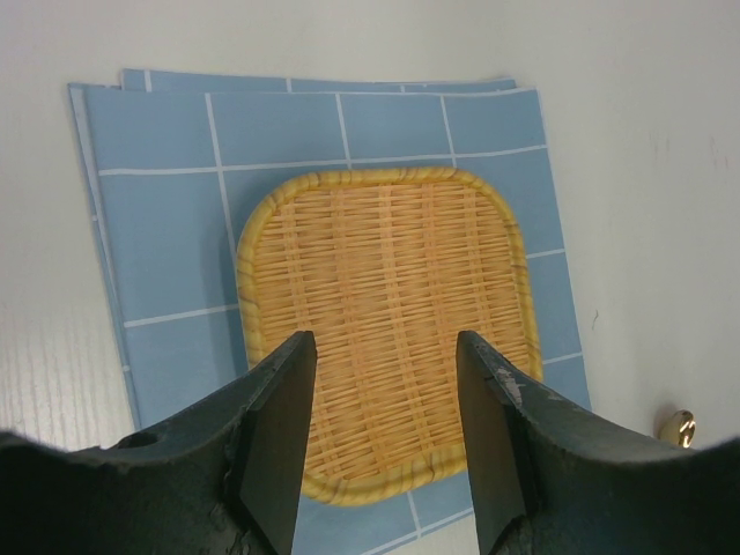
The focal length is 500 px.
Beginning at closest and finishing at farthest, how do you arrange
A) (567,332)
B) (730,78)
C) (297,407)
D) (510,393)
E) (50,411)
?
(510,393)
(297,407)
(50,411)
(567,332)
(730,78)

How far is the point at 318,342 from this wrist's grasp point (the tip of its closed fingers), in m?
0.16

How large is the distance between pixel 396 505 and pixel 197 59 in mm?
302

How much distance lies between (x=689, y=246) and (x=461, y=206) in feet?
0.89

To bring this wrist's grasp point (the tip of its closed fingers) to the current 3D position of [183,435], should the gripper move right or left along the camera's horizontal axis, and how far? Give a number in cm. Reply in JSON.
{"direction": "left", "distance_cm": 3.3}

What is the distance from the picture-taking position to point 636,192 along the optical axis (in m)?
0.44

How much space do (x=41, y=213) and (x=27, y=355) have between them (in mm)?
73

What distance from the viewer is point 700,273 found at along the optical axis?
46.5 centimetres

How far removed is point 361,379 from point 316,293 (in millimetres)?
61

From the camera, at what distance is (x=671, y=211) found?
17.94 inches

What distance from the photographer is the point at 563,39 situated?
422 mm

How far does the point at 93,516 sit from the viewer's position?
0.04 m

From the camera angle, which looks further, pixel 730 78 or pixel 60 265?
pixel 730 78

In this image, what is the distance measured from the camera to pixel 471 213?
1.135 feet

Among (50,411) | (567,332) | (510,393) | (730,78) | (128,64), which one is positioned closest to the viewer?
(510,393)

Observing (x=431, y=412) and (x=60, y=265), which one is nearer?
(x=60, y=265)

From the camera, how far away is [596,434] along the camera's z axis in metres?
0.07

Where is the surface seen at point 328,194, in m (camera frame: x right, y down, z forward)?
(-0.024, -0.050, 0.306)

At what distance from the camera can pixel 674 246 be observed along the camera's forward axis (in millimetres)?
453

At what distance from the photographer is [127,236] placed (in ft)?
0.91

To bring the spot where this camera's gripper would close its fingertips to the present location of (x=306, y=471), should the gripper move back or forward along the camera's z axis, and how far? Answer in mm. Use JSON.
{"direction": "forward", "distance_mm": 135}

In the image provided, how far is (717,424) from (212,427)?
0.53m

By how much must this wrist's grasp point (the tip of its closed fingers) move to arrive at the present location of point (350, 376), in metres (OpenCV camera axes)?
(-0.016, 0.042, 0.161)

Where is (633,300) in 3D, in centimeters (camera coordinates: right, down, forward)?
(23.0, 2.0, 42.6)

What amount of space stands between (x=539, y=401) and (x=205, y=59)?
29.5 cm

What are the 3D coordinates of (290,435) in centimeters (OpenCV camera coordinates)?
(-1.7, 3.4, 10.9)

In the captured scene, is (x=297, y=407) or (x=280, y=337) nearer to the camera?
(x=297, y=407)
